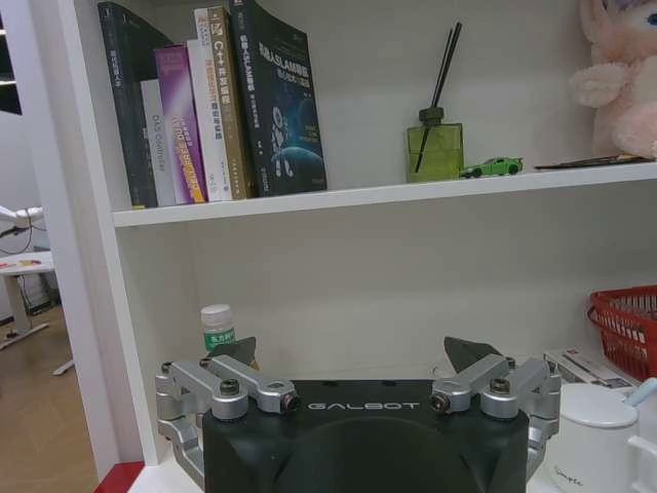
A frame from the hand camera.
1. Now find how far the green toy car near (493, 165) is from the reed diffuser near (433, 149). Measure in m. A rough figure will do.
0.18
2. Looking at this photo, is the reed diffuser near (433, 149) or the green toy car near (493, 165) farther from where the picture was taken?
reed diffuser
3. what is distance of the spot at (157, 282) to the camera
Measure in m. A rough figure will do.
0.59
4. For the spot at (189, 52) and the spot at (339, 162), which is farther from the camera?
spot at (339, 162)
5. distance from camera to the spot at (337, 52), in m? A rough figure will do.
0.67
6. What distance separates the spot at (445, 98) from the camera, in m? A rough figure will do.
0.69
7. What's the camera depth reading for the spot at (559, 216), in m? A rough figure will do.
0.71
8. Along the viewing direction, how far away is the spot at (329, 85), in m? A rough figure will do.
0.68
